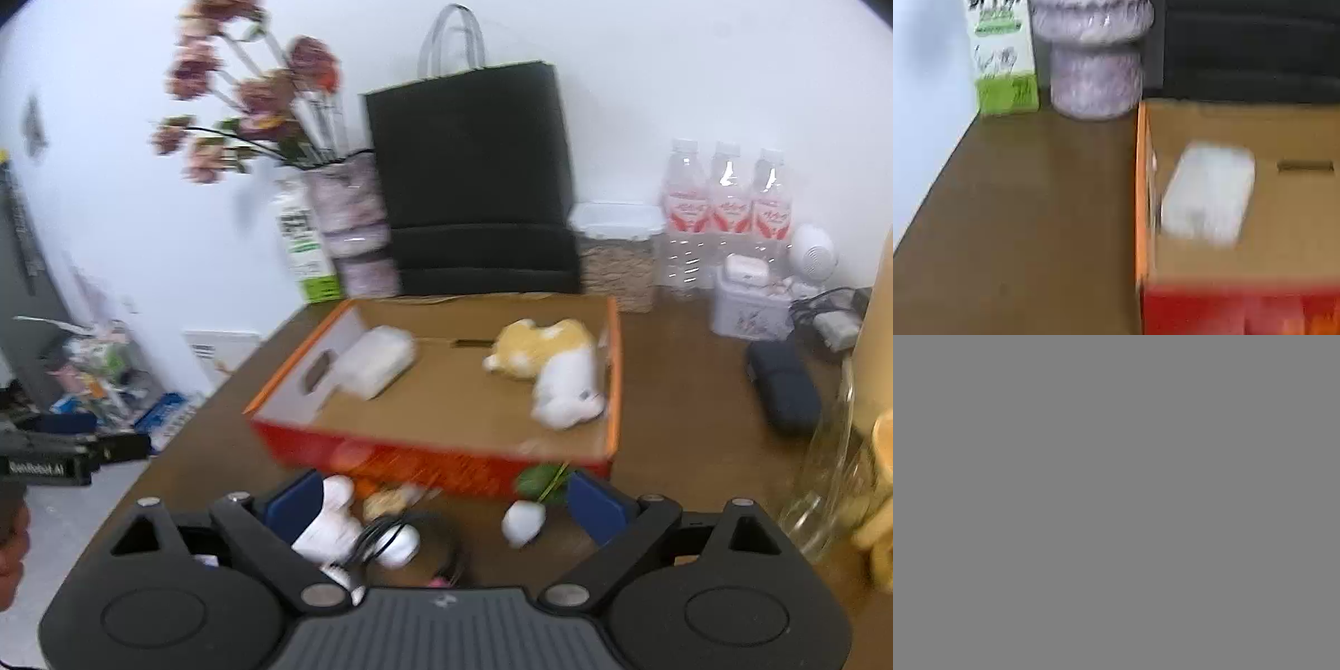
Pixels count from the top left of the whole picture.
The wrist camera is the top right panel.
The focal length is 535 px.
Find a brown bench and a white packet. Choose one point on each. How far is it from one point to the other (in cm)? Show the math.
Brown bench: pixel (1023, 237), depth ~ 44.3 cm
White packet: pixel (1209, 194), depth ~ 43.2 cm
Offset in the image plane ~ 15.9 cm
Depth offset = 44.3 - 43.2 = 1.1 cm
Straight-line distance = sqrt(offset in the image plane**2 + depth offset**2) = sqrt(15.9**2 + 1.1**2) = 15.9 cm
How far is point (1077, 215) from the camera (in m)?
0.47
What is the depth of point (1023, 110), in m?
0.62
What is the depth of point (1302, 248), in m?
0.42
